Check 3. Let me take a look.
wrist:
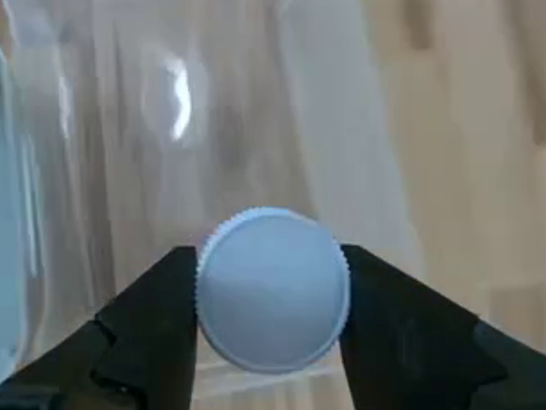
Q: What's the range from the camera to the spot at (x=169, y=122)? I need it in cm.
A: The spot at (x=169, y=122) sits about 28.8 cm away.
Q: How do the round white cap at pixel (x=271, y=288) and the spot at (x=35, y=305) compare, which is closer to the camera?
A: The round white cap at pixel (x=271, y=288), it seems.
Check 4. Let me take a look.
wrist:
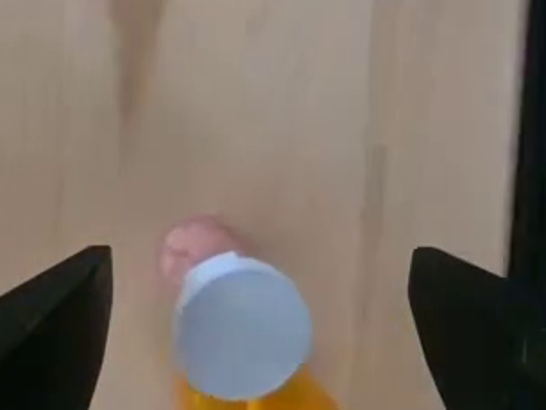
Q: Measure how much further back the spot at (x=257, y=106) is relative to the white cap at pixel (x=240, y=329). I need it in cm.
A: It's 7.7 cm deeper.
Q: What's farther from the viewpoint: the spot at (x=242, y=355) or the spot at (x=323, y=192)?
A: The spot at (x=323, y=192), I'd say.
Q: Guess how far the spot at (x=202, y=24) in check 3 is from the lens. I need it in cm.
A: Roughly 29.6 cm from the viewpoint.
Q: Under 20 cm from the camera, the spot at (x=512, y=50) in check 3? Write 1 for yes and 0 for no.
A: 0
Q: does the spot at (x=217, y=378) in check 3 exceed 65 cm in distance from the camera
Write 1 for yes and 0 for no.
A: 0
